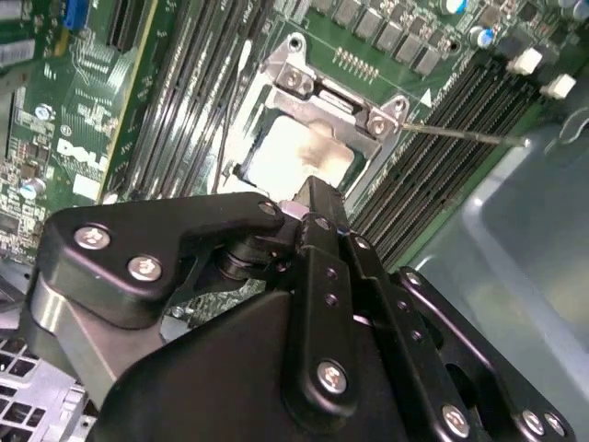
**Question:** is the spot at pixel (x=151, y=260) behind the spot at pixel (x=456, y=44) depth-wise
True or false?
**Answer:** false

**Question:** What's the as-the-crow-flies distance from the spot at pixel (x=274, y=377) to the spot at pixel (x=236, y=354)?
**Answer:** 0.3 inches

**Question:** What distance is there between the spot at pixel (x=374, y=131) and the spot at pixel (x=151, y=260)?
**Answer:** 5.2 inches

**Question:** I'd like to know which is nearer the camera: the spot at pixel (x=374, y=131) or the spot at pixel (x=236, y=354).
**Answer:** the spot at pixel (x=236, y=354)

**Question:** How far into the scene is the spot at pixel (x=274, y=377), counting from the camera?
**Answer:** 2.6 inches

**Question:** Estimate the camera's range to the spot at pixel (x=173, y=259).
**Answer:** 3.0 inches

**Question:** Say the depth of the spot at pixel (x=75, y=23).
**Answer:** 5.9 inches

